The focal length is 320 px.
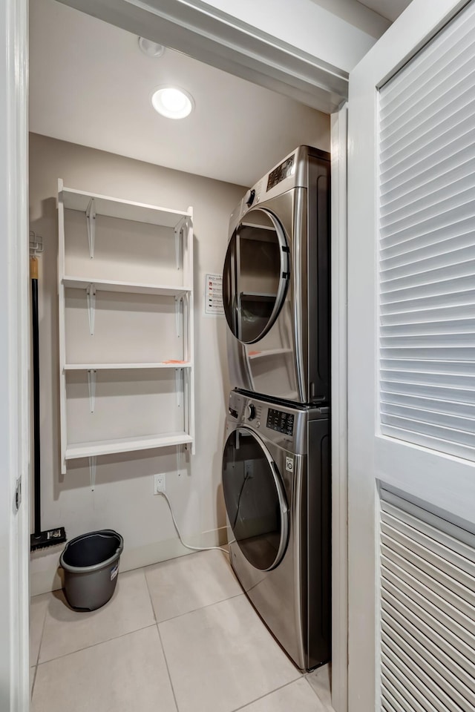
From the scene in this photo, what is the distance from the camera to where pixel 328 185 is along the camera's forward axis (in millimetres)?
1235

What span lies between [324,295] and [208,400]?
113cm

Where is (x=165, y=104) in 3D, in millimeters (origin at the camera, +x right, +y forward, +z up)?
(-321, 1438, 1118)

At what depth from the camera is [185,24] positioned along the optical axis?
2.81 feet

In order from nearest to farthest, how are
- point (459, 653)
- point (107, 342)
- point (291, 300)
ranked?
point (459, 653) → point (291, 300) → point (107, 342)

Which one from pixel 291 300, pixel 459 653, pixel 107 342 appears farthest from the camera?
pixel 107 342

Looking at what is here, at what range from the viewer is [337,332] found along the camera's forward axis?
109 cm

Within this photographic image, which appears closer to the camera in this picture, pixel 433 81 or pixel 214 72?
pixel 433 81

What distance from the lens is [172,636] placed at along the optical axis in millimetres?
1428

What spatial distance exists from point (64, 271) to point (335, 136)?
1.42 metres

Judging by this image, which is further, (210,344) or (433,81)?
(210,344)

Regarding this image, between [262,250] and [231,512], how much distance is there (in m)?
1.37

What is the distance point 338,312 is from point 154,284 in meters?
1.08

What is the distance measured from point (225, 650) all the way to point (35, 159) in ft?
8.11

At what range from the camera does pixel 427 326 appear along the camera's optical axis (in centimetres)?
76

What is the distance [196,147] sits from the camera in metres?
1.74

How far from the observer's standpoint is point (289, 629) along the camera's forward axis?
1279 millimetres

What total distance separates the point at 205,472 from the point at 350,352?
4.67ft

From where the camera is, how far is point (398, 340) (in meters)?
0.84

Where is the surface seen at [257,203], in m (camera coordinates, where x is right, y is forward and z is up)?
(0.09, 1.43, 0.67)

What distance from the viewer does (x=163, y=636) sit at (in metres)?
1.43

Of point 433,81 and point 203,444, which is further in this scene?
point 203,444

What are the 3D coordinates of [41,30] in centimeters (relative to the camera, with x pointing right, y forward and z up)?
(-67, 111, 112)
